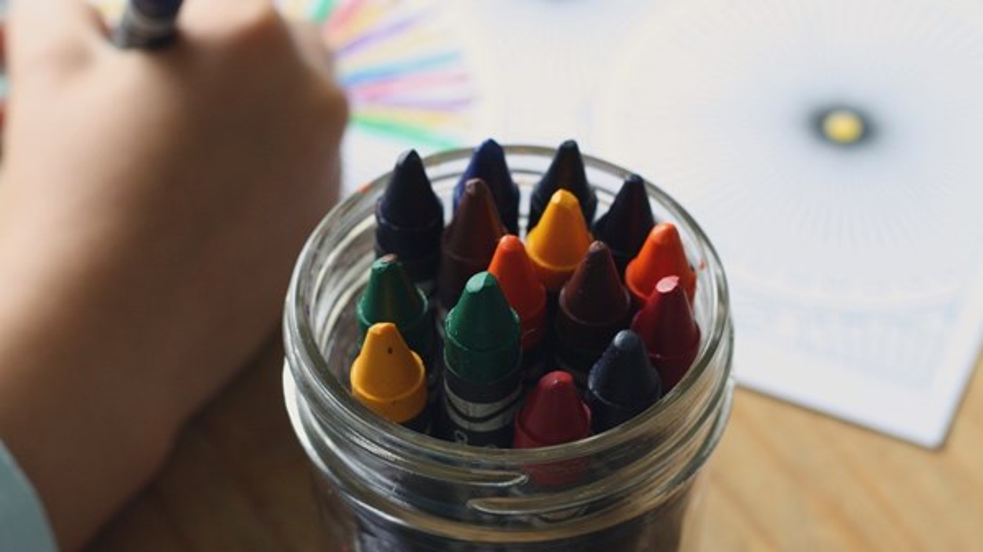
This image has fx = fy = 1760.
the dark blue crayon at (x=412, y=221) width across	0.010 m
the clear glass jar rim width across	0.060 m
the crayon at (x=480, y=366) width across	0.010 m
